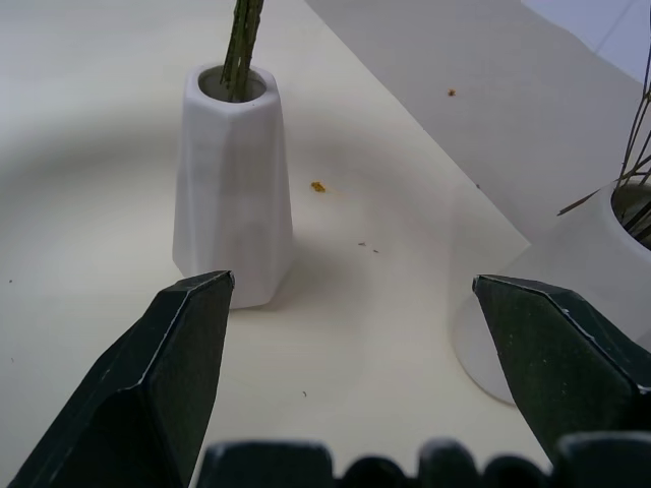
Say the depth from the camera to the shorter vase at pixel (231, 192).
The depth is 19.7 centimeters.

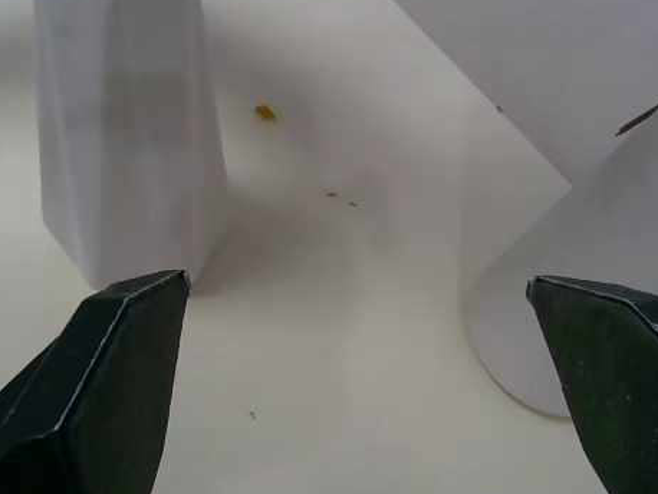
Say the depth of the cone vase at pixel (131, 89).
The depth is 17.0 centimeters.

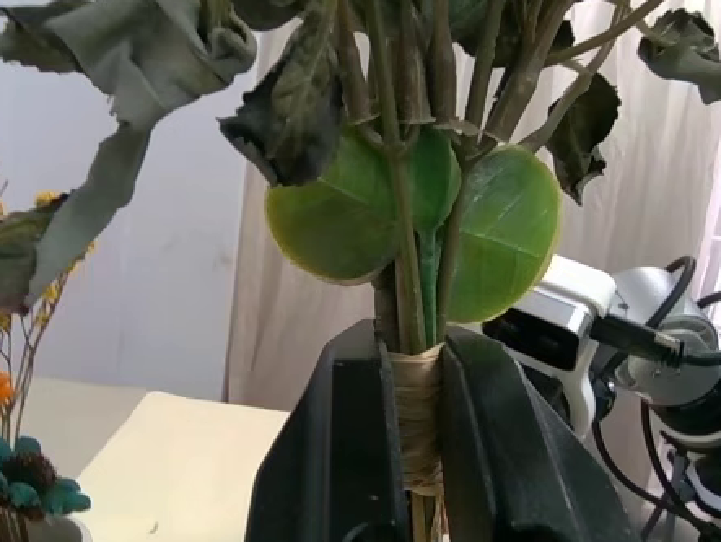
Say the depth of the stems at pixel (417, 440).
The depth is 9.2 centimeters.

